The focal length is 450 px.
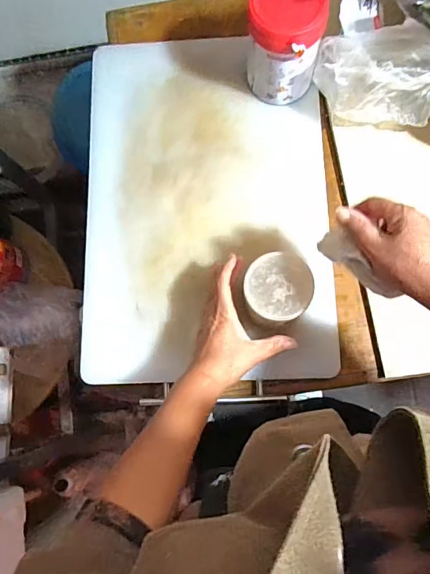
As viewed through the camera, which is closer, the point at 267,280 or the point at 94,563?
the point at 94,563

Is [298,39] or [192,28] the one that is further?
[192,28]

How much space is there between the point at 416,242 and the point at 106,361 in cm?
41.5

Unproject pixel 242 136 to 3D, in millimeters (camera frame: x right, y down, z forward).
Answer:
(42, -225, 677)

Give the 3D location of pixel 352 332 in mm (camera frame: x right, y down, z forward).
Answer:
(192, 64, 629)

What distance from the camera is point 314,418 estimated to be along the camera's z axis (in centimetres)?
40.3

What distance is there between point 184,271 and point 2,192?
66.5 centimetres

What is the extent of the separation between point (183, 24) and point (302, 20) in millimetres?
272

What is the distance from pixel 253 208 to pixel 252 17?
0.245 metres

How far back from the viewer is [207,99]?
2.263 feet

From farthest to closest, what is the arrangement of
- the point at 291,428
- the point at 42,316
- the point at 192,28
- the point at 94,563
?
1. the point at 42,316
2. the point at 192,28
3. the point at 291,428
4. the point at 94,563

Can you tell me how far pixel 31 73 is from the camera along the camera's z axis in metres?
1.195

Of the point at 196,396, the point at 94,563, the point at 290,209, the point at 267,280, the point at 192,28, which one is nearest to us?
the point at 94,563

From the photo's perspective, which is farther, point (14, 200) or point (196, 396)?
point (14, 200)

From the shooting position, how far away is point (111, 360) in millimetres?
617

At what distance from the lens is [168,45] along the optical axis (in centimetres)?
70.7

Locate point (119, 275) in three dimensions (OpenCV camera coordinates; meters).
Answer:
(-0.137, -0.017, 0.649)

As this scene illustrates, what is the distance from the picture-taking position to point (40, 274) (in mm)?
1141

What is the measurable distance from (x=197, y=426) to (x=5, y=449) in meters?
0.532

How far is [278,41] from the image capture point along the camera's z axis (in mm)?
560

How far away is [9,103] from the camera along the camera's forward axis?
1.188m

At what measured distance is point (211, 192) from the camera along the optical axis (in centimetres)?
67.2

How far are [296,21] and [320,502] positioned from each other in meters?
0.541
